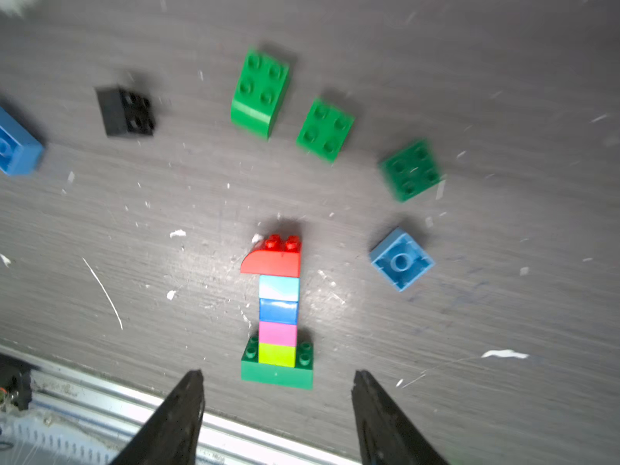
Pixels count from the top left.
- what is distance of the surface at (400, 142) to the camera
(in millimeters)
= 207
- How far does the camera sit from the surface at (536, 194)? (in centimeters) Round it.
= 21
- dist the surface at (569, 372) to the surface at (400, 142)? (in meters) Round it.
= 0.23
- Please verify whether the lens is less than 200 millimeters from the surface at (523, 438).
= no
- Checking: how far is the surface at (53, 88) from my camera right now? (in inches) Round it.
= 8
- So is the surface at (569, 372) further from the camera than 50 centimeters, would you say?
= no
